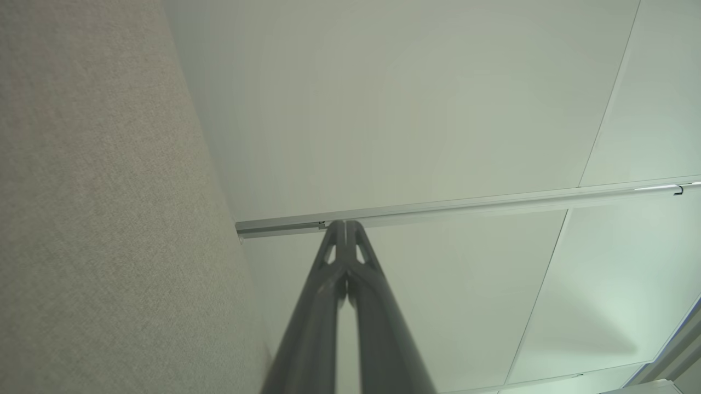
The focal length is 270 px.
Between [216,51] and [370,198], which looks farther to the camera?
[370,198]

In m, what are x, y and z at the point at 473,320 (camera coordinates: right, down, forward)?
(0.468, 0.431, 1.015)

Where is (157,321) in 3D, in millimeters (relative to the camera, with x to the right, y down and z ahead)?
(-153, 90, 206)

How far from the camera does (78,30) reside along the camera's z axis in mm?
167

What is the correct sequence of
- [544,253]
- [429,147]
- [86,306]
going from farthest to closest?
[544,253], [429,147], [86,306]

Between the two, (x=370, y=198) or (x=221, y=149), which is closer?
(x=221, y=149)

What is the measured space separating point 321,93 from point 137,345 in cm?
55.6

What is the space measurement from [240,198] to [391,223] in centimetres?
42.3

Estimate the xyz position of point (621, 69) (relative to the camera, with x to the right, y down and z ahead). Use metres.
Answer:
(0.661, -0.339, 0.621)

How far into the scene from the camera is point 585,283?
3.078 feet

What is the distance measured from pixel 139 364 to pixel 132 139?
16.9 cm

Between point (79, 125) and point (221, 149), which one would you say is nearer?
point (79, 125)

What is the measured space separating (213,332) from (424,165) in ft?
1.983

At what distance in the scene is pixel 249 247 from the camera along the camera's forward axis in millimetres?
772

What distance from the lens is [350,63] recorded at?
578 mm

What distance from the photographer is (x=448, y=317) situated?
1.017m

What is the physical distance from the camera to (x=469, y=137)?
687 millimetres

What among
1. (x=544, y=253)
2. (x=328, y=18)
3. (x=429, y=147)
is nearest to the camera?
(x=328, y=18)

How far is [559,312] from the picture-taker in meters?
1.003

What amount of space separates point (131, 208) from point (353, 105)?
0.515 metres

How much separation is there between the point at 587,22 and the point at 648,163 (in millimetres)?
479

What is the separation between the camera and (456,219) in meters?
0.810

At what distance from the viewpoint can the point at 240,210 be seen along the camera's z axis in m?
0.706
